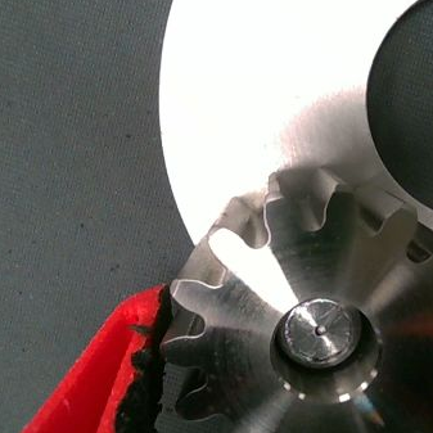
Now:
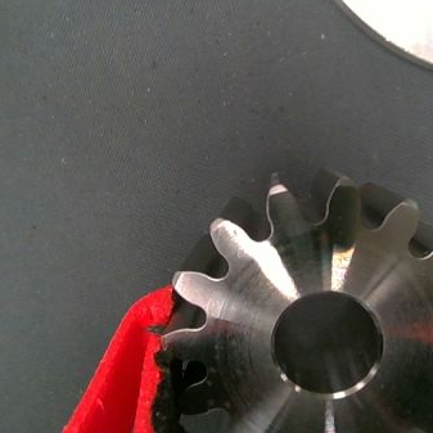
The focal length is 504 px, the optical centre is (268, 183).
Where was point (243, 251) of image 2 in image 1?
moved
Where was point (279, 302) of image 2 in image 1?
moved
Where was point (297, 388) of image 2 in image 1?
moved
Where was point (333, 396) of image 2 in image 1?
moved
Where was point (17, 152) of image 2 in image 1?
out of view
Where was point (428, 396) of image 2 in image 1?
on the gripper
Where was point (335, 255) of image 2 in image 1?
moved
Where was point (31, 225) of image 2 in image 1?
out of view
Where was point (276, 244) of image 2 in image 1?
moved
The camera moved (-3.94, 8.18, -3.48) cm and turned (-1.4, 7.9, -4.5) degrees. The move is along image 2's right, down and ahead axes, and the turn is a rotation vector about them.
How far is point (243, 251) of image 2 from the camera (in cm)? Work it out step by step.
In image 1: it moved, so can't triangulate
Depth by eye ≈ 7.4 cm
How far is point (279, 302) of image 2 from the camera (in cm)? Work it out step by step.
In image 1: it moved, so can't triangulate
Depth by eye ≈ 7.4 cm
